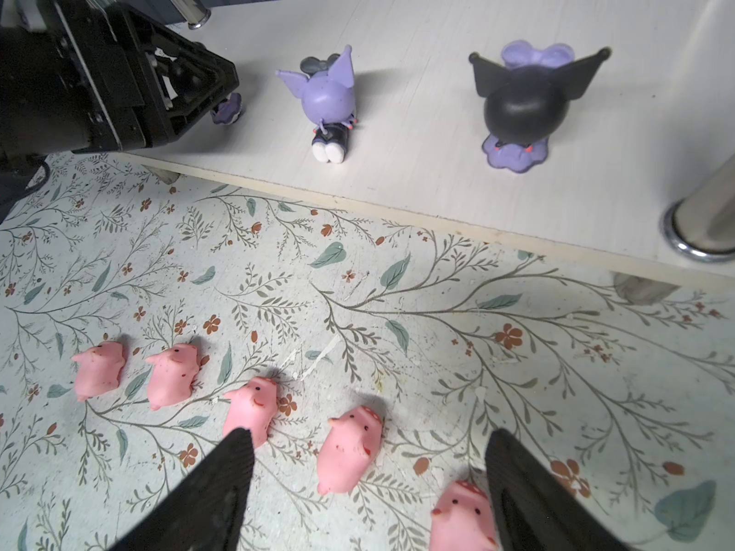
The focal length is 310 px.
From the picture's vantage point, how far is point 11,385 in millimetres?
330

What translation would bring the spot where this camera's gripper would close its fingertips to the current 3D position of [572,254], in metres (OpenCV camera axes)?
(0.101, -0.058, 0.056)

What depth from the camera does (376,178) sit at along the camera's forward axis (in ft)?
0.646

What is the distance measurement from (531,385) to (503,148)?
0.132m

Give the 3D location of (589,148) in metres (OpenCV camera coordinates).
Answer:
(0.117, -0.063, 0.161)

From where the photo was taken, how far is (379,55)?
23.7cm

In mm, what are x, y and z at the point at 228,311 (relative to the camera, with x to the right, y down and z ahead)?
(-124, 30, 278)

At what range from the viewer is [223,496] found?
0.078 metres

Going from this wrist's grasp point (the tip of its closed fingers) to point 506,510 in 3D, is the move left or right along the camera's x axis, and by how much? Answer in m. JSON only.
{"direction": "right", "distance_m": 0.037}

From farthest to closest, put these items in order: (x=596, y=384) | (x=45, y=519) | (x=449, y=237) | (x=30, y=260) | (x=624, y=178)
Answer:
(x=30, y=260)
(x=45, y=519)
(x=449, y=237)
(x=596, y=384)
(x=624, y=178)

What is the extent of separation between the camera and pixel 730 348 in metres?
0.167

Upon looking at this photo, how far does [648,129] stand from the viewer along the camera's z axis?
0.155 m

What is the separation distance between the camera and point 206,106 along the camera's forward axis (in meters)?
0.217

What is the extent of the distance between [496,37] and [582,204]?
0.437ft

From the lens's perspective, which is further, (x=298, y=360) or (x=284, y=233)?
(x=284, y=233)

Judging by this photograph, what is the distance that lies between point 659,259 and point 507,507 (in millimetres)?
123

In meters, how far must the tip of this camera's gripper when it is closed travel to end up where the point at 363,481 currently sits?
0.129

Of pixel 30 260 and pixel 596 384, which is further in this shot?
pixel 30 260

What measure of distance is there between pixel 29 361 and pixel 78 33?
0.351m

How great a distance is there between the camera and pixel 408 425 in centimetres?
20.3

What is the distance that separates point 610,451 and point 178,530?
203 millimetres

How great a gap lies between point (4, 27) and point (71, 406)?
0.947ft

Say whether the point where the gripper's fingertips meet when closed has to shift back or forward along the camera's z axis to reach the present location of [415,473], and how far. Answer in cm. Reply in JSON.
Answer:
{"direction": "forward", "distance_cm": 9.7}

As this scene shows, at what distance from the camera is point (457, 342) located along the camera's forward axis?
21.1 centimetres

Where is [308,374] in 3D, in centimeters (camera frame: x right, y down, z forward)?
(-4.5, 7.0, 23.6)

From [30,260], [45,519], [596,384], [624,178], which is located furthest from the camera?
[30,260]
